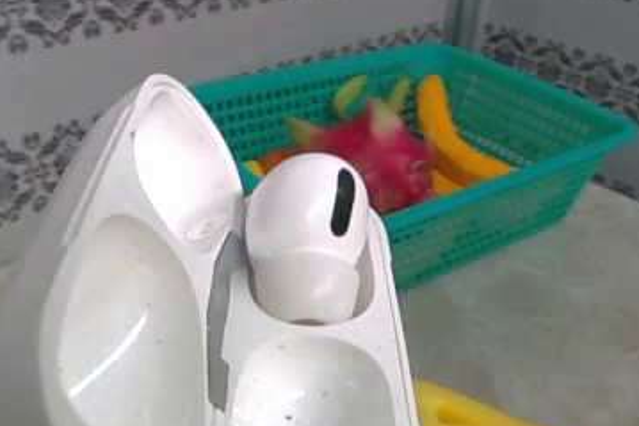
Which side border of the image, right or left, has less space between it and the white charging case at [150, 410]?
left
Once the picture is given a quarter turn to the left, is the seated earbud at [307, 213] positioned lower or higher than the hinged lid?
higher
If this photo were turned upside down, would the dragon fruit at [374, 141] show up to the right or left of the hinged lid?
left
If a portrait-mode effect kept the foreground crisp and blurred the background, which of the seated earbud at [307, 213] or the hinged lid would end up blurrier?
the seated earbud
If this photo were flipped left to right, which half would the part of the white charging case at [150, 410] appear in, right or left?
right
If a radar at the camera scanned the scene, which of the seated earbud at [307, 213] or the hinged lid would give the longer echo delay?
the seated earbud
